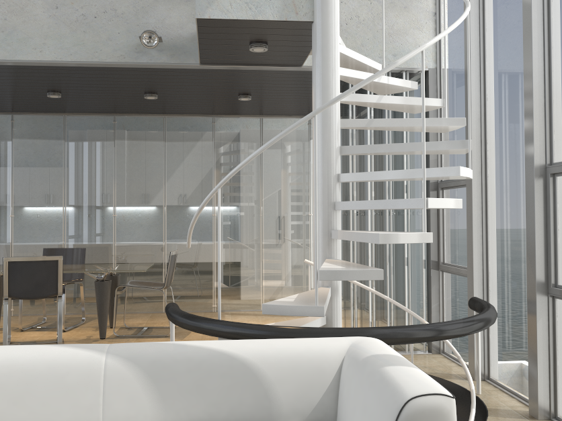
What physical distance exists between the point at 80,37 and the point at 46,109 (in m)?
2.60

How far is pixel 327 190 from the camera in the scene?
4.21 meters

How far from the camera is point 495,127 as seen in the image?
15.1ft

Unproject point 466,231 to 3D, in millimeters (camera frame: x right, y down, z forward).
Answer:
(1501, 168, 4848)

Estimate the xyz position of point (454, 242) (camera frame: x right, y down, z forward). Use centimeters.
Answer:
(156, 29, 537)

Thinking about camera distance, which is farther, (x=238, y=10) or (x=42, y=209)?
(x=42, y=209)

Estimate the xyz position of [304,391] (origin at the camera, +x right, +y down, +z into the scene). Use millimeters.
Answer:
(105, 801, 2655)

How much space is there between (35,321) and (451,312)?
5.05 meters

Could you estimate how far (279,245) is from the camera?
27.1 feet

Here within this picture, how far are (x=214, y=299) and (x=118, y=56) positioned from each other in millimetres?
3850

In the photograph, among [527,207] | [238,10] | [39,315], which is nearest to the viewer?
[527,207]

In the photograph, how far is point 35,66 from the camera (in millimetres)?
5425

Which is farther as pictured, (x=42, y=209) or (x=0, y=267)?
(x=42, y=209)

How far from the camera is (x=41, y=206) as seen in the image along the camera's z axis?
7.89 metres

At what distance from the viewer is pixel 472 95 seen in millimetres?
4752

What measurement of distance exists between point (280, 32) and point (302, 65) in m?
1.03

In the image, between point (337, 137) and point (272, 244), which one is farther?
point (272, 244)

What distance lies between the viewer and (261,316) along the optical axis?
7.77m

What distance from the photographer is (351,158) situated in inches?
221

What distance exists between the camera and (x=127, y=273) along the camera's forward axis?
26.2ft

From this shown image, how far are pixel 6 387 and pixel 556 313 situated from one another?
3179 mm

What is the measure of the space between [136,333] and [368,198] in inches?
120

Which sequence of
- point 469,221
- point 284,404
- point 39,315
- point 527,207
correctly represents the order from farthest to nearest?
point 39,315, point 469,221, point 527,207, point 284,404
